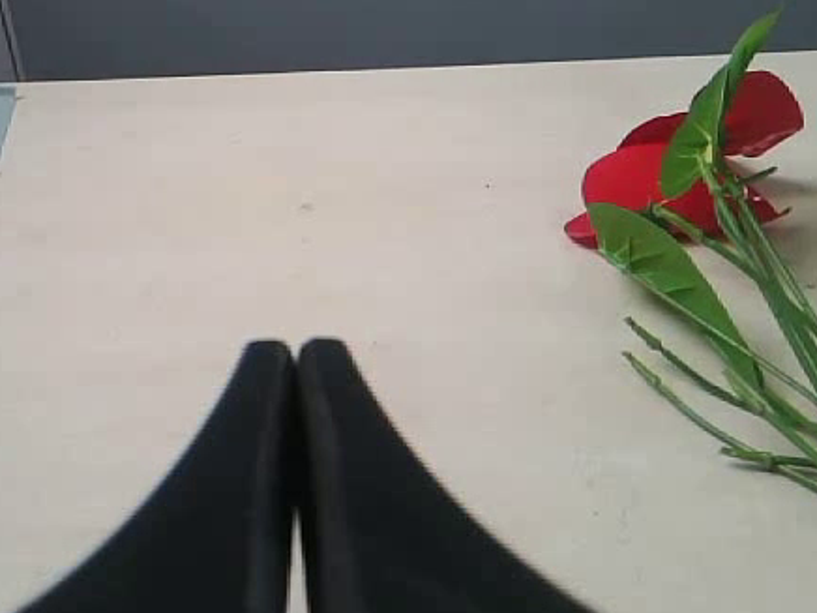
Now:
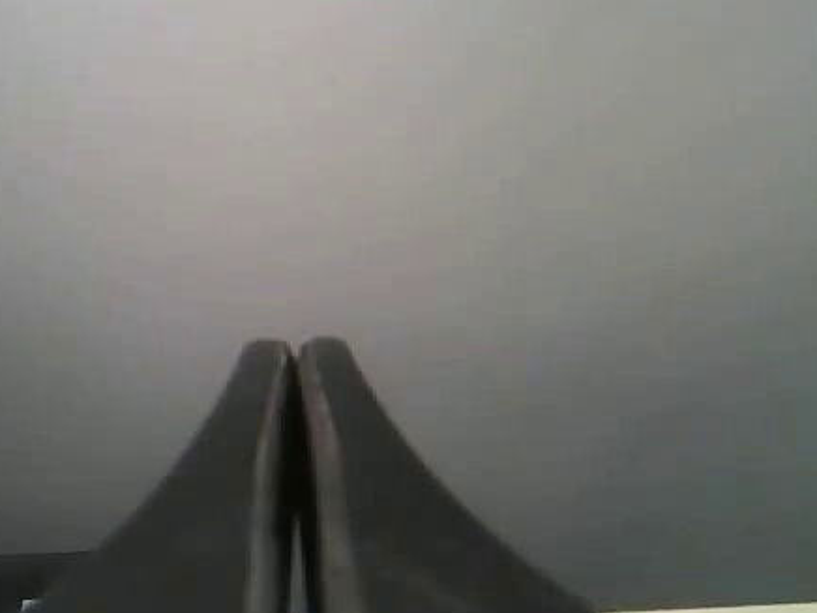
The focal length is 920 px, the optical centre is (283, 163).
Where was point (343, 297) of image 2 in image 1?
out of view
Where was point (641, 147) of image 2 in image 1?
out of view
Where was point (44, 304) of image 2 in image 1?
out of view
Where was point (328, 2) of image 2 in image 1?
out of view
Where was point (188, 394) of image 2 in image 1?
out of view
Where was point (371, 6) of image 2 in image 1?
out of view
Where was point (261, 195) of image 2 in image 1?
out of view
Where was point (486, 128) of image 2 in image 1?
out of view
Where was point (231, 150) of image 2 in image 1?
out of view
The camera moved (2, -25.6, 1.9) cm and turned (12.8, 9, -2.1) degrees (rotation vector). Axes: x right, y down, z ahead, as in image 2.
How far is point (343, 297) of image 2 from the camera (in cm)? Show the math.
Match in image 1: out of view, so can't triangulate
Depth by eye ~ 89.6 cm
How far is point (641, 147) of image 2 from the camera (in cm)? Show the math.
Match in image 1: out of view, so can't triangulate
Depth by eye ~ 85.7 cm
